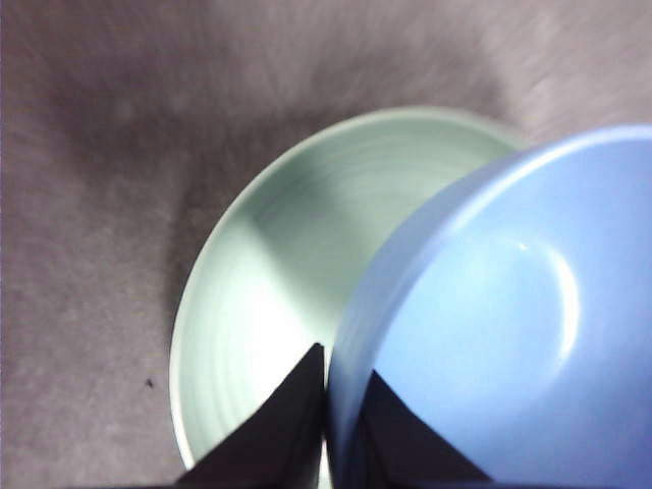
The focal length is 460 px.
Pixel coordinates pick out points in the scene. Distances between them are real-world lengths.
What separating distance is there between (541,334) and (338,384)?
10.0 cm

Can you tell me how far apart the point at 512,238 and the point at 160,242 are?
133mm

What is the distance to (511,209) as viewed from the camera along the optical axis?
14.5cm

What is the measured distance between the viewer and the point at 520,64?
23.5 cm

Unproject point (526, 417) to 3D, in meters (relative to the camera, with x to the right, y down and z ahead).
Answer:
(0.067, 0.060, 0.163)

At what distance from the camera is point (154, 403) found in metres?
0.188

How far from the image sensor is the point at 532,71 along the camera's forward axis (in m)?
0.237

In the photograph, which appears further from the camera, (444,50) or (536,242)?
(444,50)

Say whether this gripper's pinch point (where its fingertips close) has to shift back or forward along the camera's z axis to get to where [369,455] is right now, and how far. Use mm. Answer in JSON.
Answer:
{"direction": "back", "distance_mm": 45}

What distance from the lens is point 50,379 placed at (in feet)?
0.579

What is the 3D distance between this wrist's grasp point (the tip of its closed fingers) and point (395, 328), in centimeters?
3.3

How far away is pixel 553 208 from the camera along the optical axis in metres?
0.143

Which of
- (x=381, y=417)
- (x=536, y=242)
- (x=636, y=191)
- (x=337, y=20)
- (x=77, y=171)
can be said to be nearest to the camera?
(x=381, y=417)

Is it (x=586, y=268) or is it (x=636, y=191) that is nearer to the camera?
(x=636, y=191)

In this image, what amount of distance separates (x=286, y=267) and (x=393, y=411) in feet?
0.374

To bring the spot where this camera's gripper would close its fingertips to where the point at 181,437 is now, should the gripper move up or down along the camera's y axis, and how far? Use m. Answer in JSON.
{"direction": "down", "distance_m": 0.043}

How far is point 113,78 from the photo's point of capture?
0.588ft

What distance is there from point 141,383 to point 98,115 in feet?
0.349

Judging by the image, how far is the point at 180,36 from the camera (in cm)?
18.6

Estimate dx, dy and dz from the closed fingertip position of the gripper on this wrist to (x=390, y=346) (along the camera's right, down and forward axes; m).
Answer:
(0.017, 0.003, 0.025)

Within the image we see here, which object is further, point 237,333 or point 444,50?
point 444,50

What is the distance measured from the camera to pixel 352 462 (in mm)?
88

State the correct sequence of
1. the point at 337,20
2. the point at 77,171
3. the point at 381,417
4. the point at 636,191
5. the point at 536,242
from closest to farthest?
the point at 381,417 < the point at 636,191 < the point at 536,242 < the point at 77,171 < the point at 337,20

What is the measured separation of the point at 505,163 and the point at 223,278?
4.57 inches

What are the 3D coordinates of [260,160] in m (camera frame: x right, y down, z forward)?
(-0.031, -0.036, 0.197)

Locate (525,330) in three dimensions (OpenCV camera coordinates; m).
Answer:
(0.067, 0.030, 0.163)

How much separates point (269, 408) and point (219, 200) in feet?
0.396
